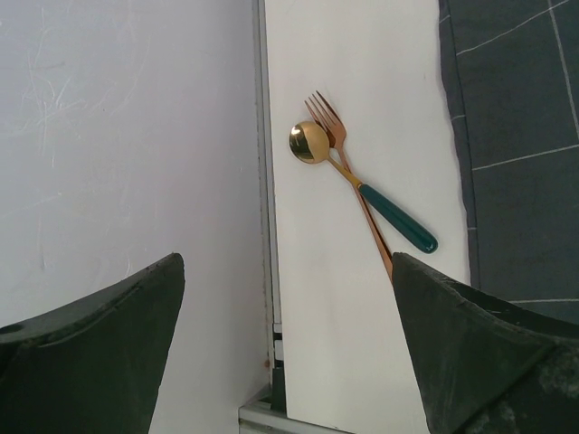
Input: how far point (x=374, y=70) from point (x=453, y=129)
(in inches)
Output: About 4.1 inches
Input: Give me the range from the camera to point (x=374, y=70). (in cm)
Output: About 33.3 centimeters
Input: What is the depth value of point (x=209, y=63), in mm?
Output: About 446 millimeters
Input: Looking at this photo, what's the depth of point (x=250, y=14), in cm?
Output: About 52.2 centimeters
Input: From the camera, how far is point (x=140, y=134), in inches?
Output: About 14.2 inches
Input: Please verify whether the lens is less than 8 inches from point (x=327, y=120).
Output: No
